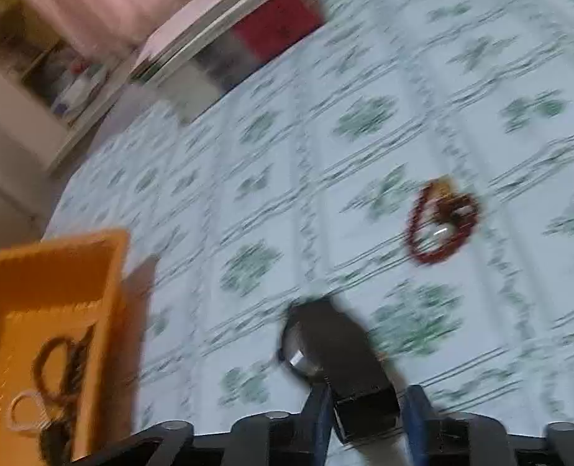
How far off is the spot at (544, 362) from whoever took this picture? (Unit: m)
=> 0.144 m
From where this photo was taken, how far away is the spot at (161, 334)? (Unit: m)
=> 0.332 m
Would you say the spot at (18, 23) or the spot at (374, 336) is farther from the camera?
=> the spot at (18, 23)
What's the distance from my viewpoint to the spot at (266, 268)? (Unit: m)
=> 0.291 m
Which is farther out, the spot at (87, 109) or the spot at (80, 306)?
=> the spot at (87, 109)
